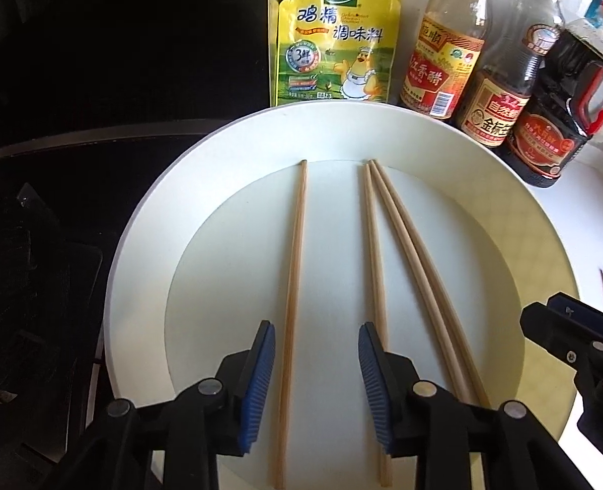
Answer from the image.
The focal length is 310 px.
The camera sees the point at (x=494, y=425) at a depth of 6.0 cm.
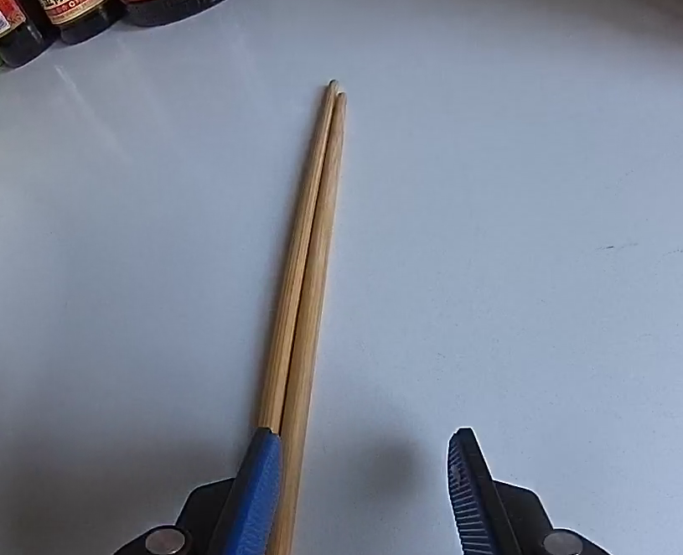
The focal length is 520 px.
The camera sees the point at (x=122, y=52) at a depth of 30.2 cm.
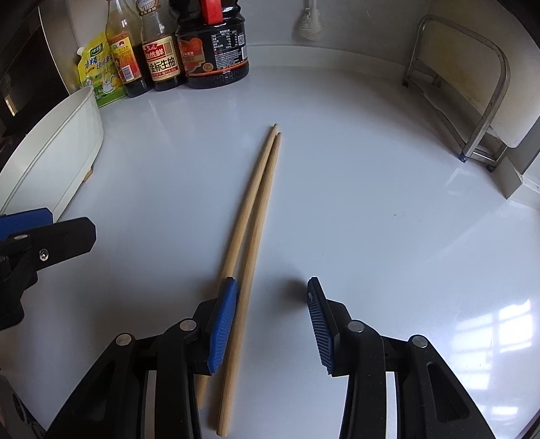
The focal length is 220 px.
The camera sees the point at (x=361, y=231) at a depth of 14.4 cm.
